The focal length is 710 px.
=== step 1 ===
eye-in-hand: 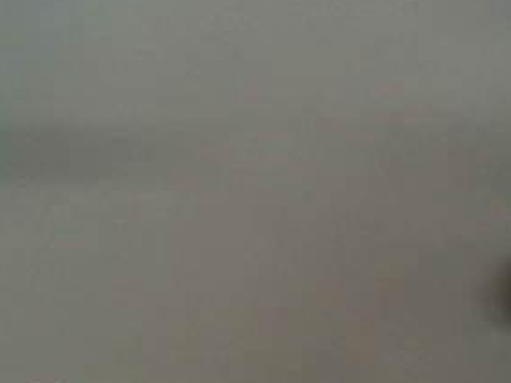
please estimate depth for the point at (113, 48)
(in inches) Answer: 16.1
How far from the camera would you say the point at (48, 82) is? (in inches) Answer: 16.5
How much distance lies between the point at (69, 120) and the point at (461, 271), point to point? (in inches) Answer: 10.1
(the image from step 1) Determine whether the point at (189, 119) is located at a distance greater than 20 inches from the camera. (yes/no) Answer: no
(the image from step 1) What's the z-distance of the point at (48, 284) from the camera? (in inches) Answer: 18.4
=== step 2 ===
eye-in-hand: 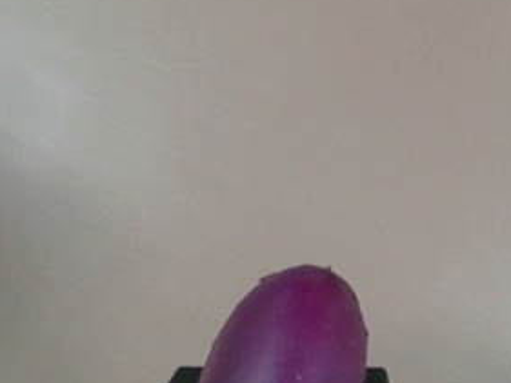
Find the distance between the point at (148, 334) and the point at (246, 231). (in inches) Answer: 3.2
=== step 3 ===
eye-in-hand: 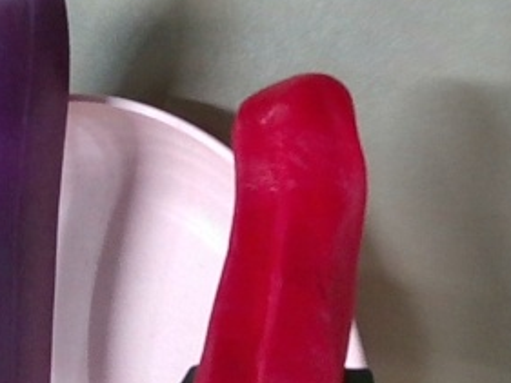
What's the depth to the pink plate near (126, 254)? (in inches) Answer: 10.2
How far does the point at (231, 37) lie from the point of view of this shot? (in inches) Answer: 9.4
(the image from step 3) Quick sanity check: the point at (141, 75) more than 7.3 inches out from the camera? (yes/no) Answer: yes
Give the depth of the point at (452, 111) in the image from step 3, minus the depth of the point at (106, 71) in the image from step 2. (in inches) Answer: -8.3
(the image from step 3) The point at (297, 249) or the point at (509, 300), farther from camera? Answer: point at (509, 300)
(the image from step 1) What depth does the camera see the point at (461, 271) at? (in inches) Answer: 17.3
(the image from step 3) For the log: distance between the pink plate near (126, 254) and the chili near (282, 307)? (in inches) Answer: 5.6
